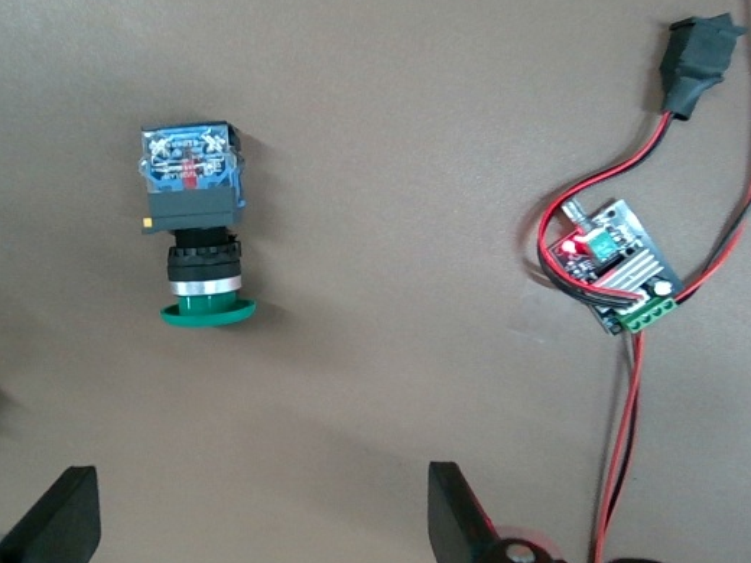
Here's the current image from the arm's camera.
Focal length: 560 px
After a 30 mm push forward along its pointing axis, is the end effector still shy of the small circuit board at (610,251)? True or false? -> true
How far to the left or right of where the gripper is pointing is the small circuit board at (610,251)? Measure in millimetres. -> right by 137 mm
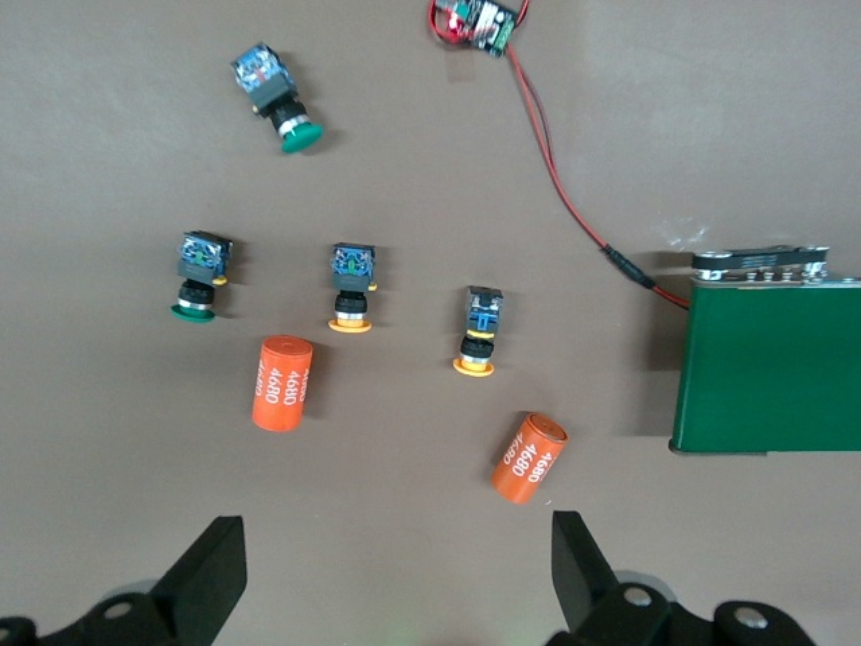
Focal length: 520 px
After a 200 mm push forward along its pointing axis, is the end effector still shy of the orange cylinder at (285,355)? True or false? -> true
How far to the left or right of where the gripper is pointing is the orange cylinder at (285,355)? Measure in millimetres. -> left by 124 mm
